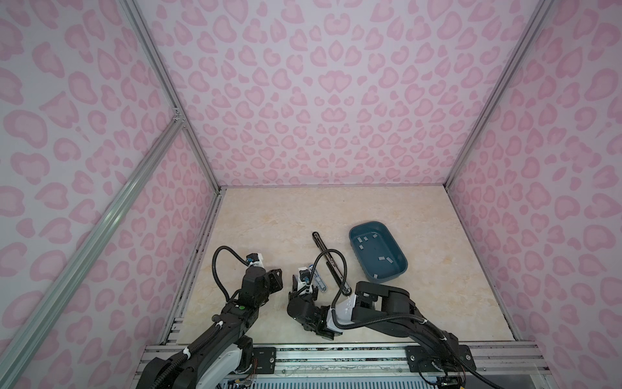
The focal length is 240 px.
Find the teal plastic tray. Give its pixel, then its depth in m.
(372, 237), 1.031 m
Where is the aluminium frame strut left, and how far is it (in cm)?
(174, 122), 91.1 cm
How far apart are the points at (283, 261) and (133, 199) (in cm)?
53.7
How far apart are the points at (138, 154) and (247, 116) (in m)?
0.408
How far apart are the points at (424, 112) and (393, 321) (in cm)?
81.8
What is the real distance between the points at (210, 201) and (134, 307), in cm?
59.6
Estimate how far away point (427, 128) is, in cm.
102.7
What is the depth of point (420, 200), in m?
1.189
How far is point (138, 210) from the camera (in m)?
0.764
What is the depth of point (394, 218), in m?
1.109
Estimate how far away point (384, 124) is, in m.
1.020
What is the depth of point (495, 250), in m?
0.958
